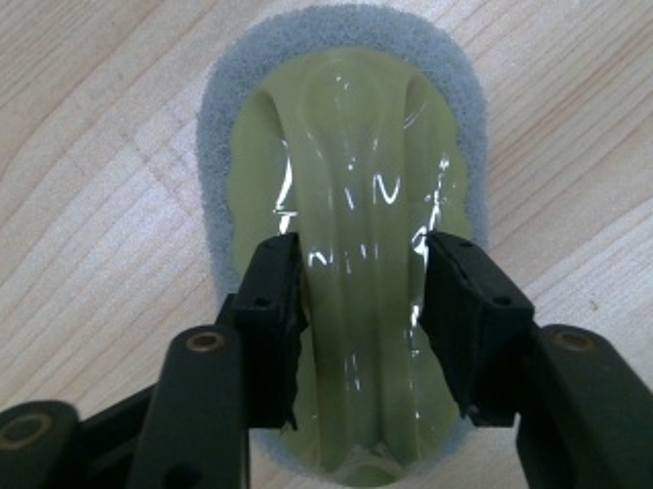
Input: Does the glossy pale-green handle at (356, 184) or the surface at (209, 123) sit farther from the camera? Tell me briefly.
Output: the surface at (209, 123)
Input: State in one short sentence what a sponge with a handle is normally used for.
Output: It is normally used for scrubbing and cleaning surfaces.
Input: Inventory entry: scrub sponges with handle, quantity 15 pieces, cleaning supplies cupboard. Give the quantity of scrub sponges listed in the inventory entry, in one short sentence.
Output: The entry lists 15 pieces.
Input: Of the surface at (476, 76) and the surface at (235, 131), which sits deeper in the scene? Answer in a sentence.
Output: The surface at (476, 76) is more distant.
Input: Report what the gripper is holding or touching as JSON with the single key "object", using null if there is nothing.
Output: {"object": "green handle of a scrubbing sponge"}
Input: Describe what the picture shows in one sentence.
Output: A black two-fingered gripper is positioned around the glossy pale-green handle of a grey scrubbing sponge on a light wood-grain surface.
